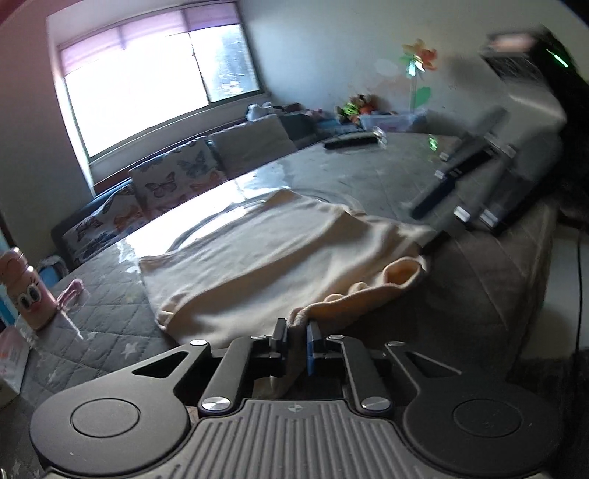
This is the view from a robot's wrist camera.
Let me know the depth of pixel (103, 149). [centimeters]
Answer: Depth: 201.3 cm.
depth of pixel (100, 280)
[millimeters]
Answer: Close to 409 mm.
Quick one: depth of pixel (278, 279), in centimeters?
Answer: Depth: 25.3 cm.
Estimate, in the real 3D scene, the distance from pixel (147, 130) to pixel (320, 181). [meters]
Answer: About 2.557 m, straight-line.
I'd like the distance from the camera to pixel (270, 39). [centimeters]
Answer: That's 217.3 cm.
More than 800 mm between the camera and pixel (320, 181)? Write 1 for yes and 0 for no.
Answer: 0
